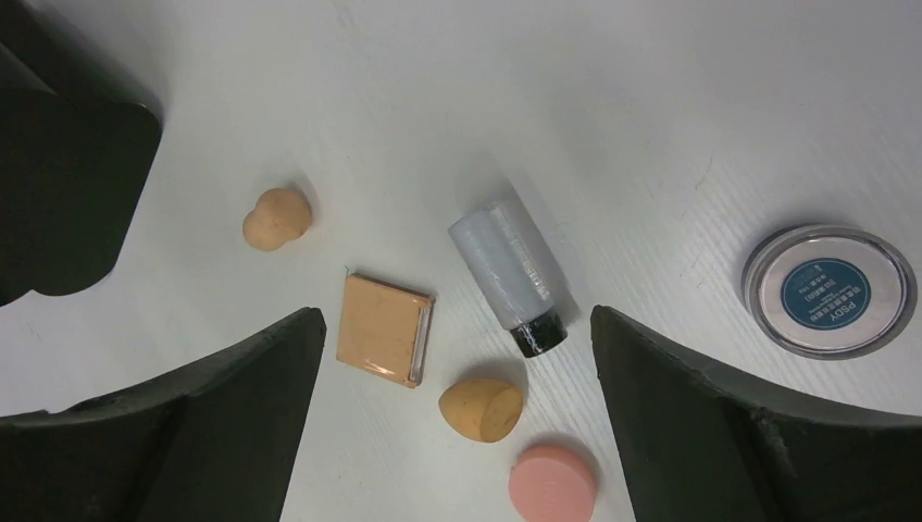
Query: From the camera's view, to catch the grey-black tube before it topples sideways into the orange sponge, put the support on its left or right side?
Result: left
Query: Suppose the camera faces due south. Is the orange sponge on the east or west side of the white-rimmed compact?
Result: east
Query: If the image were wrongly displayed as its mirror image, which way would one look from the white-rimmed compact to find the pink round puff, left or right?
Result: right
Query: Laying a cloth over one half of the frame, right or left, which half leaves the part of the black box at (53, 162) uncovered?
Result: right
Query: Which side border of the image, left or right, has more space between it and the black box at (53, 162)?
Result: right
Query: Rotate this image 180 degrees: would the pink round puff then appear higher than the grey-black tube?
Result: yes
